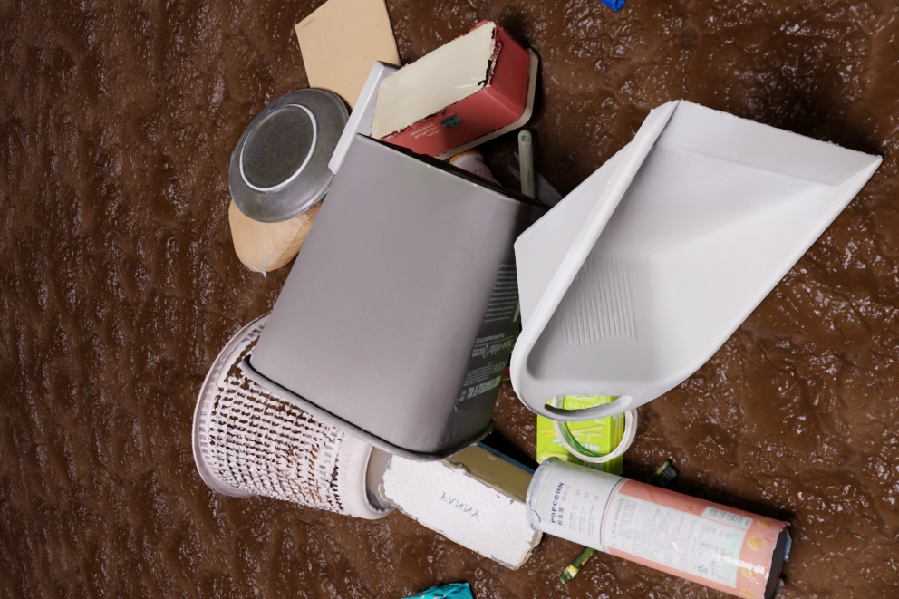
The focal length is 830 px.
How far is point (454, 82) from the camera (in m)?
0.77
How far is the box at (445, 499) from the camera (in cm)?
83.1
